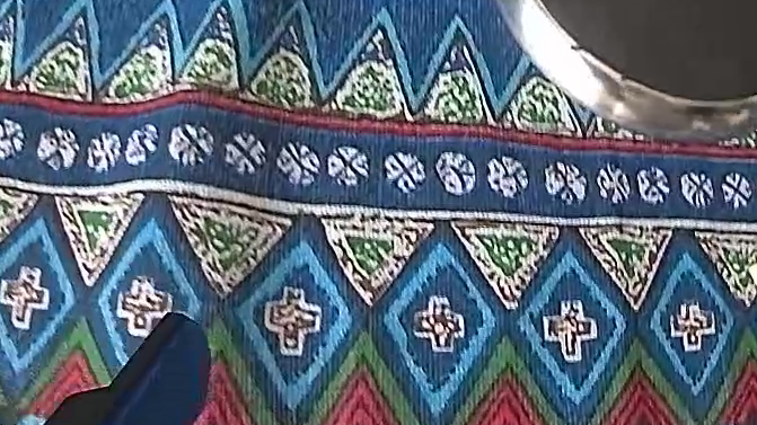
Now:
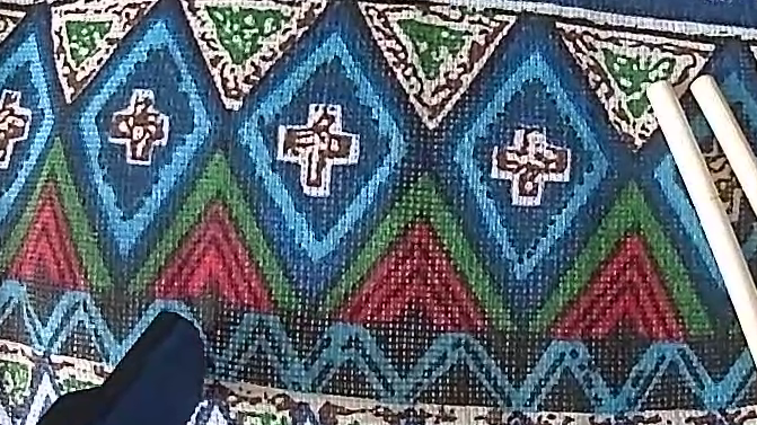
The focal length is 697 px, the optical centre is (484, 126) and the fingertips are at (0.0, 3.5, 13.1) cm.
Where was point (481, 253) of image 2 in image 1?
[673, 383]
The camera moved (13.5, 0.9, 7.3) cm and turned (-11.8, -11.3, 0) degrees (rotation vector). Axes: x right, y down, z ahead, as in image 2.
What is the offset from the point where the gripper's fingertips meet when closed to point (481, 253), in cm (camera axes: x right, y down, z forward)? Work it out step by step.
Match in image 1: (673, 383)
Lens distortion: too large to triangulate
Estimated depth ≈ 10.2 cm
Right of the camera = (x − centre x) × depth / focal length = (481 − 484) × 10.2 / 697 = 0.0 cm
Down from the camera = (y − centre y) × depth / focal length = (253 − 126) × 10.2 / 697 = 1.9 cm
From the fingertips = (right, down, depth) − fingertips = (0.0, 1.9, 10.2) − (0.0, 3.5, 13.1) = (0.0, -1.6, -2.9) cm
If I closed now, would that point be between the fingertips? no
